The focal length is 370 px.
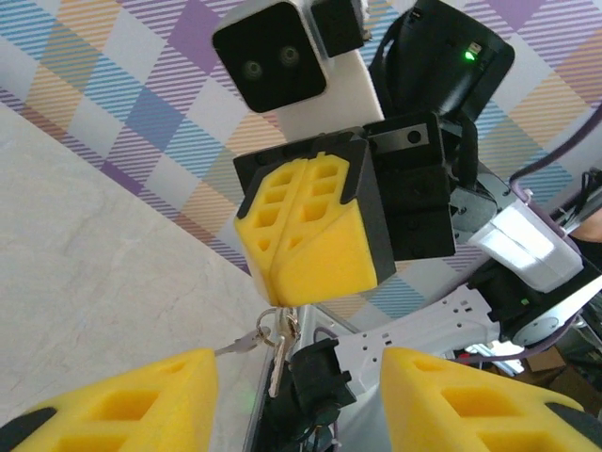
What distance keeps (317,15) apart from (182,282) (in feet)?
1.744

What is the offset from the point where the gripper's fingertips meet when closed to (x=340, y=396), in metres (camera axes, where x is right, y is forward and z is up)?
(0.053, 0.351, -0.169)

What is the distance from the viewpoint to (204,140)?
0.698m

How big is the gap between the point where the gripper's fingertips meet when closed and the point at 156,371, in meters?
0.034

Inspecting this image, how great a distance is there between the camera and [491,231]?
313 millimetres

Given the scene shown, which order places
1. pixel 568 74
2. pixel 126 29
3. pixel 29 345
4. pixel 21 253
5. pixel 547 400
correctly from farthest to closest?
pixel 126 29 > pixel 568 74 > pixel 21 253 > pixel 29 345 > pixel 547 400

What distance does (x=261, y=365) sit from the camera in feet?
1.936

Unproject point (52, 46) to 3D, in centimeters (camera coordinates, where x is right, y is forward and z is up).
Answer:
(-43.5, 65.3, 32.3)

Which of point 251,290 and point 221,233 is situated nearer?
point 251,290

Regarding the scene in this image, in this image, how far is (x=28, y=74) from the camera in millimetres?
679

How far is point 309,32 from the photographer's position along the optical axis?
0.148 m

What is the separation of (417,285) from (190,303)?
1.530ft

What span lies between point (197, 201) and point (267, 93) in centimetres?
61.5

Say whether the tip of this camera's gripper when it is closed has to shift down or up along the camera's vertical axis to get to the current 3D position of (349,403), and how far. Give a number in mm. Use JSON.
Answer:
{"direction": "down", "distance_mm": 182}

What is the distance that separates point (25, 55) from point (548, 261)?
87.2 centimetres

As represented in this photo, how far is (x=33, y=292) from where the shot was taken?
1.452 feet

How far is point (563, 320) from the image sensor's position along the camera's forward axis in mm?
401

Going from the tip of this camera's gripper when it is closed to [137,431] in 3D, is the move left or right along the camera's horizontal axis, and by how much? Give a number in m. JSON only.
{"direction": "left", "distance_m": 0.025}

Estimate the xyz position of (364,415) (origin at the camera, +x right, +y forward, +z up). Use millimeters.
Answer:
(123, 653, -335)

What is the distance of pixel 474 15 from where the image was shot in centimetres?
55.9

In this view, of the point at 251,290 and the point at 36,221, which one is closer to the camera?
the point at 36,221

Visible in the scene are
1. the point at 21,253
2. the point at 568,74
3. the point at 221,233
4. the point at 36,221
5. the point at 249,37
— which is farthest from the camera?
the point at 221,233

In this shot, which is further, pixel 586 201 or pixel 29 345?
pixel 586 201

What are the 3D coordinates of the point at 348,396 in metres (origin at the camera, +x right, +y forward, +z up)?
(0.064, 0.443, -0.204)

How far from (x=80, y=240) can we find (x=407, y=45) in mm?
517

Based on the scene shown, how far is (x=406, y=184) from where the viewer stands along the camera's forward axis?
171 mm

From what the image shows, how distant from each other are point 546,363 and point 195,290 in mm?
3047
